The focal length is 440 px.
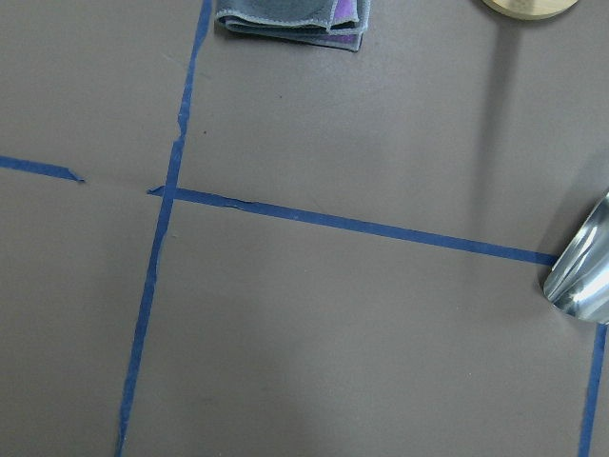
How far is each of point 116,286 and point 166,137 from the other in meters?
0.137

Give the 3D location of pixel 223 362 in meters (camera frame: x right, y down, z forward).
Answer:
(-0.072, 0.118, 0.383)

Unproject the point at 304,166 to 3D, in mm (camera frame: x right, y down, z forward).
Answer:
(-1, -54, 391)

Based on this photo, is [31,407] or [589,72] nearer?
[31,407]

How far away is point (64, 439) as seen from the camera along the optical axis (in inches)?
14.79

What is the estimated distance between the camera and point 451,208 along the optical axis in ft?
1.290

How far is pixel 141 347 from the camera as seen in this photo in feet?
1.250

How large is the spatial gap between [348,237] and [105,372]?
24.1cm

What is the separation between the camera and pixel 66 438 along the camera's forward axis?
0.376 m

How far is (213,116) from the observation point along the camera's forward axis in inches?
15.36

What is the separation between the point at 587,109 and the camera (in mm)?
400

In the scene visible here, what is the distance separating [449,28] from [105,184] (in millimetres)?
339

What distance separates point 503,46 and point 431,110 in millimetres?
91

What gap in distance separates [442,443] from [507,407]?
0.066m

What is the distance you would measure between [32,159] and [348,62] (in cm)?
29.2

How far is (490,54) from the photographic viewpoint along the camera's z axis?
40.0 cm

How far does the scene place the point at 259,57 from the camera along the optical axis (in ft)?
1.291

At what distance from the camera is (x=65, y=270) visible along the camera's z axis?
1.251 feet

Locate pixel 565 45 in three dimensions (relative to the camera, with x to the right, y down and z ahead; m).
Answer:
(0.239, -0.167, 0.402)
